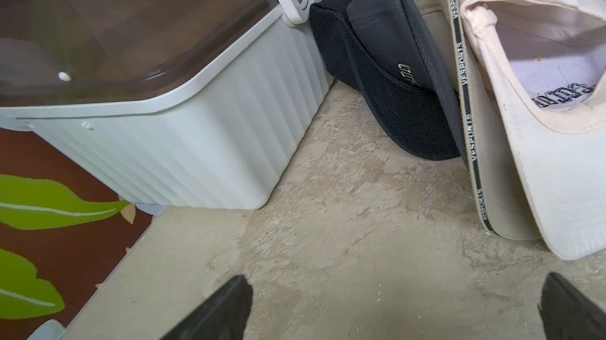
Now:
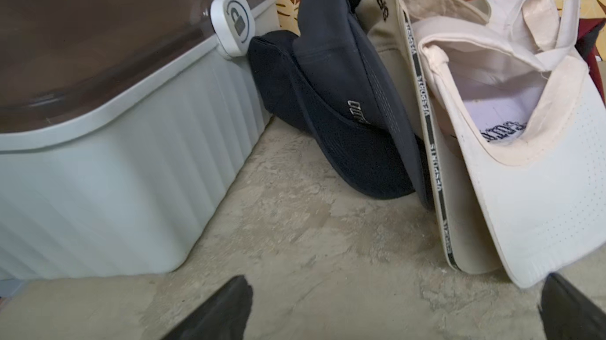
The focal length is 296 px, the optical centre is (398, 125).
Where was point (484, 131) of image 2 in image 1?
[544, 94]
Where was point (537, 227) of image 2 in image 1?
[591, 200]
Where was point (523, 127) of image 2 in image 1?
[590, 90]
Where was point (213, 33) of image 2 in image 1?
[277, 3]
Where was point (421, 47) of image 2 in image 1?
[464, 10]
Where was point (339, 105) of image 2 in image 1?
[391, 68]
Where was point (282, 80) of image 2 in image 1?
[340, 45]
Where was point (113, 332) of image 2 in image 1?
[220, 250]
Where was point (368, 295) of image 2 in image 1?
[413, 246]
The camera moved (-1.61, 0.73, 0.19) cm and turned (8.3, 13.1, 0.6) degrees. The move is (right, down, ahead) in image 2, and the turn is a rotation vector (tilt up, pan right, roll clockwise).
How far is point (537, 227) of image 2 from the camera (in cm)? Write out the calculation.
In image 1: (591, 200)
Lens distortion: small, but non-square pixels can throw off triangulation
Estimated depth ~ 20.5 cm
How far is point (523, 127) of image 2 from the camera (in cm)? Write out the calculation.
In image 1: (590, 90)
Lens distortion: small
Corrected for the turn = (590, 90) rotated by (-8.3, -13.1, -0.6) degrees = (504, 133)
Parallax in x = 504 - 523 = -19 px
Pixels from centre = 504 - 398 = 106 px
Depth = (focal length * move right - pixels from centre * move ahead) / parallax = (296 * (-1.61) - 106 * 0.19) / (-19) = (-476.56 - 20.14) / (-19) = -496.7 / (-19) = 26.1 cm
